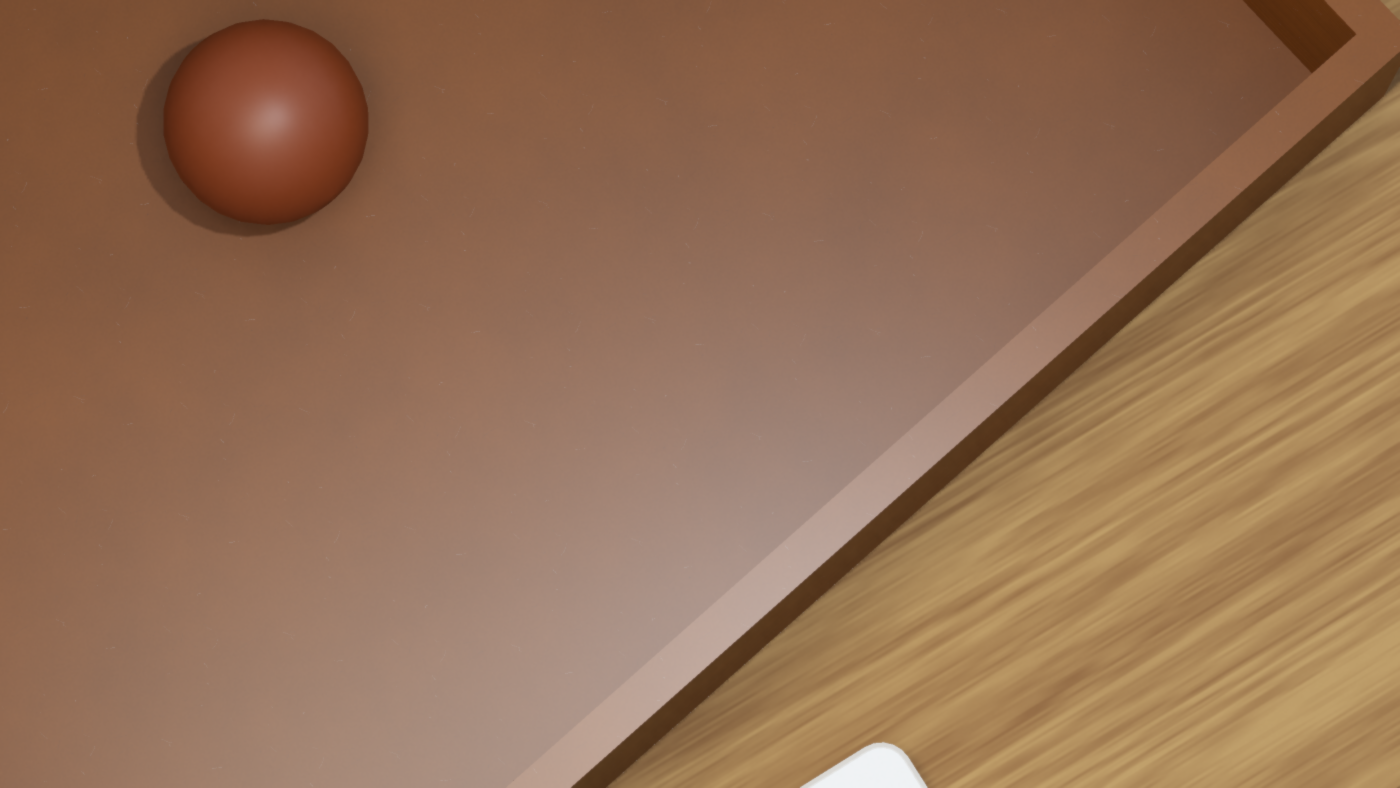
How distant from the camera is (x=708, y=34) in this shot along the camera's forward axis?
1.717m

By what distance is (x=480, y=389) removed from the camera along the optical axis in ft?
5.554

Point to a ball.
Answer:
(265, 122)

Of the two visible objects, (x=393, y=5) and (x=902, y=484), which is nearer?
(x=902, y=484)

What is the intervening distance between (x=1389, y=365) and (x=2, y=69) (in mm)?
471

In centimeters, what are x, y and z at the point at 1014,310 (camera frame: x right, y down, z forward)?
(10.4, -2.8, 169.9)

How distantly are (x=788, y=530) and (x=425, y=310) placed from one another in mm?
140

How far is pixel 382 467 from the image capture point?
66.44 inches

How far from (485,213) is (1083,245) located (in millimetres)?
198

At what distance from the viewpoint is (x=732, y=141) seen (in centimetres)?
171.0

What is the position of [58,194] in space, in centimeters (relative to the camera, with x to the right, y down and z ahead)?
(-21.3, -6.6, 170.5)

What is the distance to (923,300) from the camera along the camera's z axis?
169.9 cm

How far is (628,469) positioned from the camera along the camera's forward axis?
1688 millimetres

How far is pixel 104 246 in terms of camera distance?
1701 millimetres

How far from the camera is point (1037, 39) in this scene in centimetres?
171.7

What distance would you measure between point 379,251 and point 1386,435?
13.29 inches
